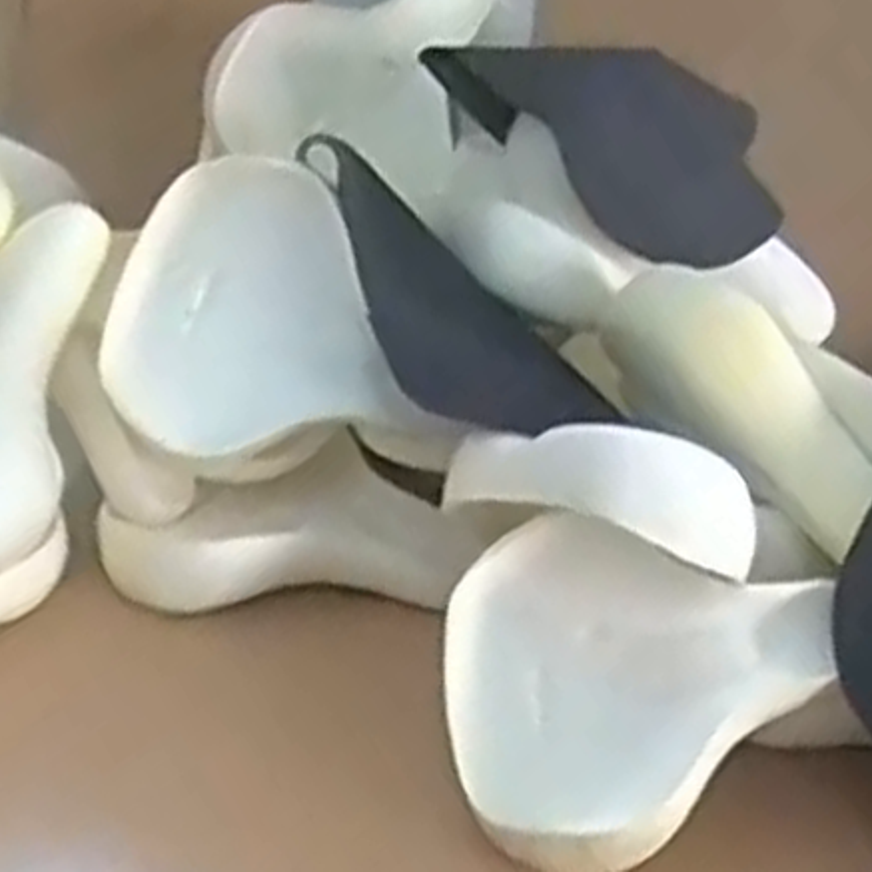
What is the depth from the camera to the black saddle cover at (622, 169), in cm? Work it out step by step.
Edges: (479, 46), (732, 264)
Physical size across the view: about 22.5 cm
Size in pixels = sqrt((732 - 479)^2 + (264 - 46)^2) = 334 px
Focal length: about 1540 px
Depth = focal length * physical size / size in pixels = 1540 * 22.5 / 334 = 103.7 cm
